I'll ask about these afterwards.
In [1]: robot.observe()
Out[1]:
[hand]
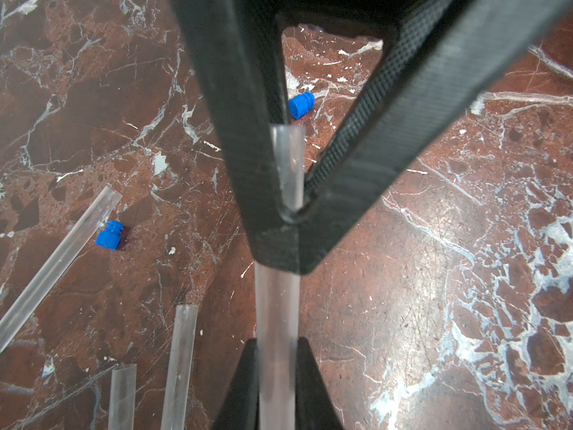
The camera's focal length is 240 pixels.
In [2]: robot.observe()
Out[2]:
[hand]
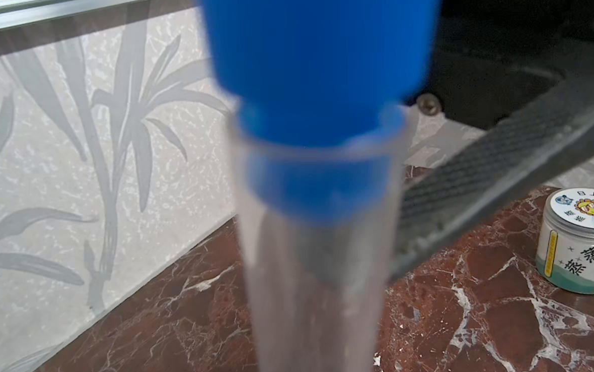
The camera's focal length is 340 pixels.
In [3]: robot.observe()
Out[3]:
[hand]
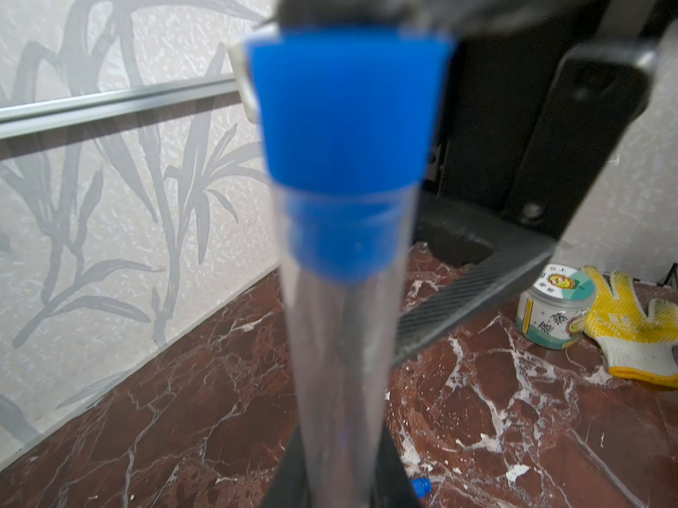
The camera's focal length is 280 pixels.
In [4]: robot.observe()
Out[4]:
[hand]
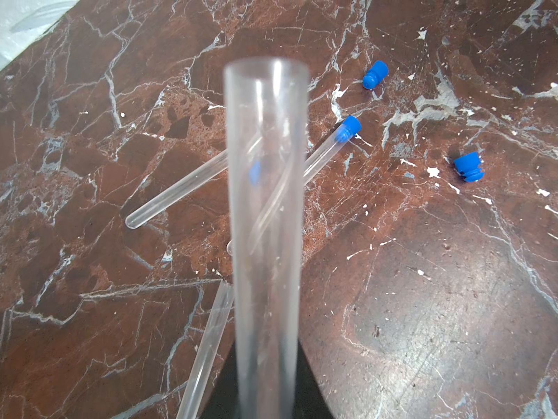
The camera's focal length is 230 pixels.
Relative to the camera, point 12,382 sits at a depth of 0.200 m.
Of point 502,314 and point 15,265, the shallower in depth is point 502,314.
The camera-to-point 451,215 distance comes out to 0.203 m.
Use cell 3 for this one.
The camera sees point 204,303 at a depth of 0.631 m.
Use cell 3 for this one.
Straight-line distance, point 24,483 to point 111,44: 0.590 m.
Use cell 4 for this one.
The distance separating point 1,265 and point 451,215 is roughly 0.434 m.
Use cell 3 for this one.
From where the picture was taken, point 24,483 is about 0.383 m away.
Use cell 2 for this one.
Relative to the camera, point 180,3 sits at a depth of 0.608 m.
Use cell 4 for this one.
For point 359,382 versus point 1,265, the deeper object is point 1,265.
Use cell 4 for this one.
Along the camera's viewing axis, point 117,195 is 0.236 m out.
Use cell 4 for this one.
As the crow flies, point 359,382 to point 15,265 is 0.342 m.
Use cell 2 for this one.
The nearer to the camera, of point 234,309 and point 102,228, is point 234,309.
